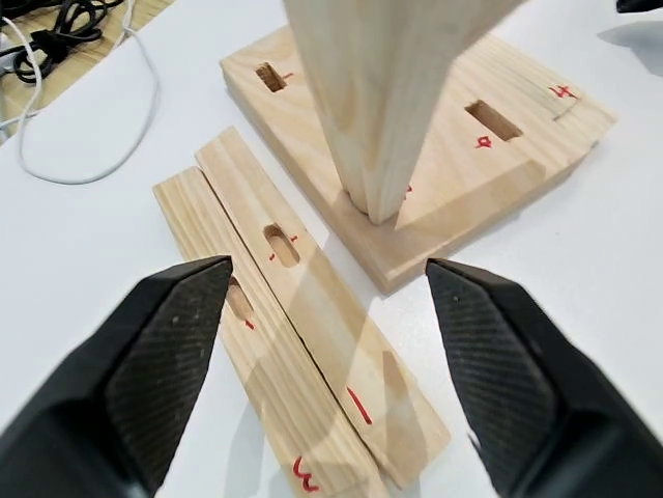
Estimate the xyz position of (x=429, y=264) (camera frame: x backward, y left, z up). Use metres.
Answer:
(-0.098, -0.031, -0.002)

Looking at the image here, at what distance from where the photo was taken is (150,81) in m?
0.292

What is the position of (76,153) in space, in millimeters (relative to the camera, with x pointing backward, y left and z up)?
(-268, 216, 89)

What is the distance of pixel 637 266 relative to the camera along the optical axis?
6.67 inches

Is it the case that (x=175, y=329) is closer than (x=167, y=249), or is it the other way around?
(x=175, y=329)

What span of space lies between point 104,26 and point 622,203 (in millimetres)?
531

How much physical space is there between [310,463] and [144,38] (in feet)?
1.337

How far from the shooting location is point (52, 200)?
0.250 meters

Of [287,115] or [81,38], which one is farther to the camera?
[81,38]

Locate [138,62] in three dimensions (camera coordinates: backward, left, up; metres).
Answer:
(-0.307, 0.187, 0.190)

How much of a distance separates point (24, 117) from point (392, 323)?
0.397m

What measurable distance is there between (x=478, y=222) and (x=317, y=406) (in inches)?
4.86

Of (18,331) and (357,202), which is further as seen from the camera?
(18,331)

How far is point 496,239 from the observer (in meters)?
0.186

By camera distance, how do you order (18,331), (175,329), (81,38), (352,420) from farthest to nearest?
(81,38) → (18,331) → (352,420) → (175,329)

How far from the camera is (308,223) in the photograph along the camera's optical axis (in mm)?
208

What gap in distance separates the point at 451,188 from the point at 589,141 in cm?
8.4

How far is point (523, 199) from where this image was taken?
178 mm

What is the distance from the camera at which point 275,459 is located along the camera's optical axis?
15.7cm

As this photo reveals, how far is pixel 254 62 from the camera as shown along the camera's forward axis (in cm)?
24.4

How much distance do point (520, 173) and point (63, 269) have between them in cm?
30.3

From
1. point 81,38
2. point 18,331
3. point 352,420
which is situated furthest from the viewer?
point 81,38

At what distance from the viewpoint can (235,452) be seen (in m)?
0.160
